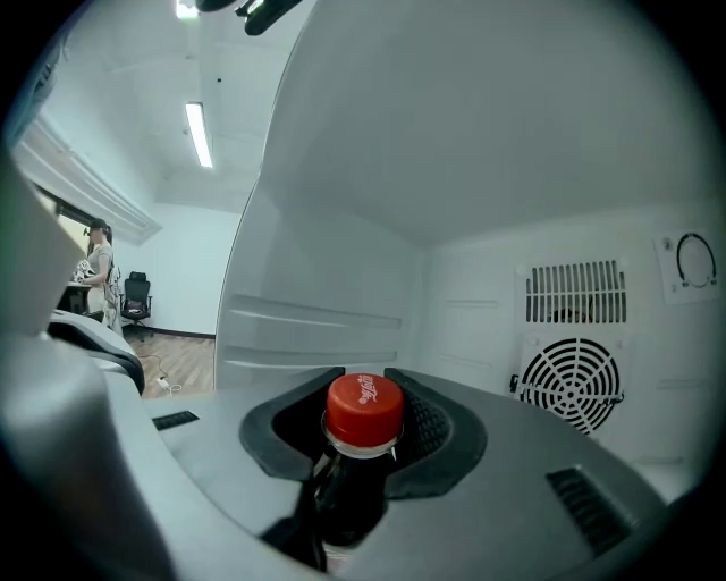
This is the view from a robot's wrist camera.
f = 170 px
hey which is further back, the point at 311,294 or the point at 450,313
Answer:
The point at 450,313
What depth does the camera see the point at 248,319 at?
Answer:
Approx. 0.117 meters
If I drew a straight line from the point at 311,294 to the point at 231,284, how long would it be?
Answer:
Approx. 0.065 meters
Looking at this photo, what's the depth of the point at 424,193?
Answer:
Approx. 0.116 meters
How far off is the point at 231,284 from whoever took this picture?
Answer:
Approx. 0.113 meters
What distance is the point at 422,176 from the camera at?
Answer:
Approx. 0.102 meters
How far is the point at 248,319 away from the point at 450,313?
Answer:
Approx. 0.198 meters
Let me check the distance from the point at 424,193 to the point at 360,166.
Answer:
Approx. 0.051 meters
